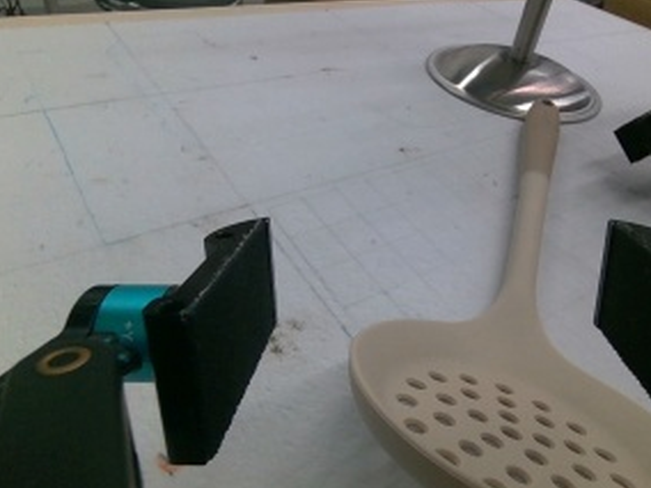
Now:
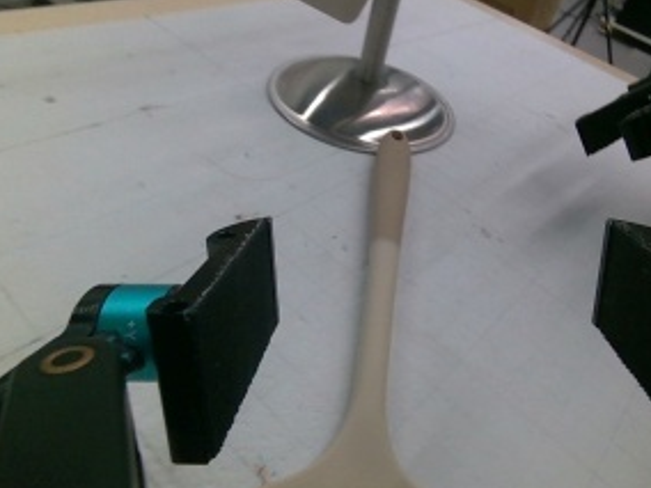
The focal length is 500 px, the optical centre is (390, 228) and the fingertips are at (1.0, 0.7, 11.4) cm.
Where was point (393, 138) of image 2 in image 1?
[542, 104]
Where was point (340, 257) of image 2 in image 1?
[491, 189]
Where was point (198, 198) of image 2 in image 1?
[368, 133]
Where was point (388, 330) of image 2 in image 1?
[536, 246]
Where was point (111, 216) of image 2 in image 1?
[300, 136]
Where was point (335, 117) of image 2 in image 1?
[489, 89]
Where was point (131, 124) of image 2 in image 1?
[315, 79]
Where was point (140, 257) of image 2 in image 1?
[323, 165]
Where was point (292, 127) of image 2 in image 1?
[449, 93]
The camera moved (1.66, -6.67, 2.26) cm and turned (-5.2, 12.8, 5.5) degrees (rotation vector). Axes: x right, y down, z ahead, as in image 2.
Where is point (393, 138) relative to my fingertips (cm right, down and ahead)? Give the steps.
In image 1: (542, 104)
Lens distortion: small
With the camera's turn undone = (542, 104) rotated by (5.2, -12.8, -5.5) degrees = (414, 52)
Shift in y = 52 - 138 = -86 px
Pixels from centre = 52 - 228 = -176 px
Depth = (focal length * move down - pixels from centre * move ahead) / shift = (500 * (-6.67) - (-176) * 2.26) / (-86) = (-3335 - (-397.76)) / (-86) = -2937.24 / (-86) = 34.2 cm
Right of the camera = (x - centre x) * depth / focal length = (393 - 390) * 34.2 / 500 = 0.2 cm
Down from the camera = (y - centre y) * depth / focal length = (138 - 228) * 34.2 / 500 = -6.2 cm
From the fingertips = (right, down, depth) - fingertips = (0.2, -6.2, 34.2) - (1.0, 0.7, 11.4) = (-0.8, -6.9, 22.8) cm
Would the fingertips close on that exact spot? no
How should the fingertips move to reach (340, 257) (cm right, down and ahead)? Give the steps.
In image 1: (491, 189)
Lens distortion: small
With the camera's turn undone = (491, 189) rotated by (5.2, -12.8, -5.5) degrees = (372, 140)
Shift in y = 140 - 257 = -117 px
Pixels from centre = 140 - 228 = -88 px
Depth = (focal length * move down - pixels from centre * move ahead) / shift = (500 * (-6.67) - (-88) * 2.26) / (-117) = (-3335 - (-198.88)) / (-117) = -3136.12 / (-117) = 26.8 cm
Right of the camera = (x - centre x) * depth / focal length = (340 - 390) * 26.8 / 500 = -2.7 cm
Down from the camera = (y - centre y) * depth / focal length = (257 - 228) * 26.8 / 500 = 1.6 cm
From the fingertips = (right, down, depth) - fingertips = (-2.7, 1.6, 26.8) - (1.0, 0.7, 11.4) = (-3.7, 0.9, 15.4) cm
Would the fingertips close on that exact spot? no
